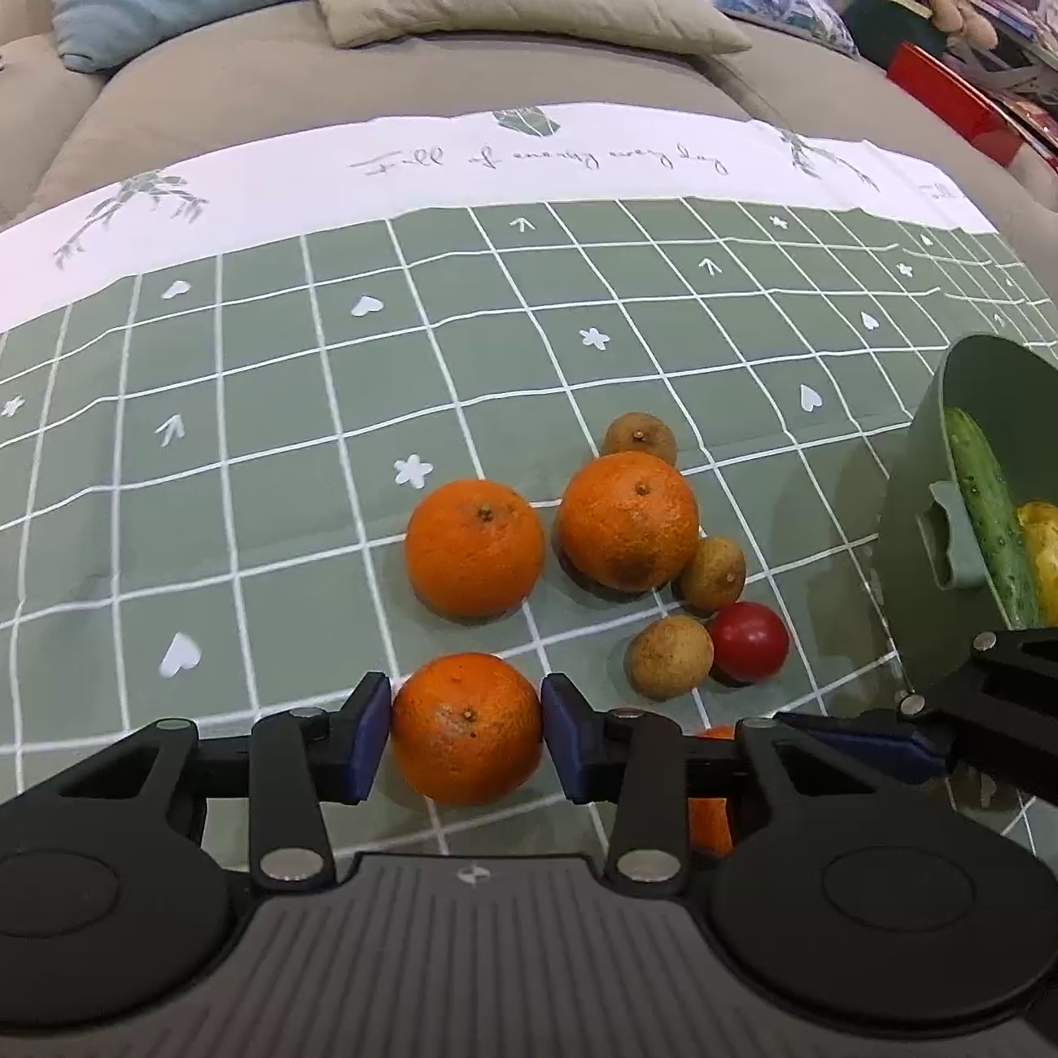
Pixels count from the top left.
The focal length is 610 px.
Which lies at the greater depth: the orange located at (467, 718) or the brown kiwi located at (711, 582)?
The brown kiwi.
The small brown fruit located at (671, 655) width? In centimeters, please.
2.9 centimetres.
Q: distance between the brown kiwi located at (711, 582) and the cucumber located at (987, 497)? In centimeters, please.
12.6 centimetres.
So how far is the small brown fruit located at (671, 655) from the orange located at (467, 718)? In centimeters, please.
7.2 centimetres.
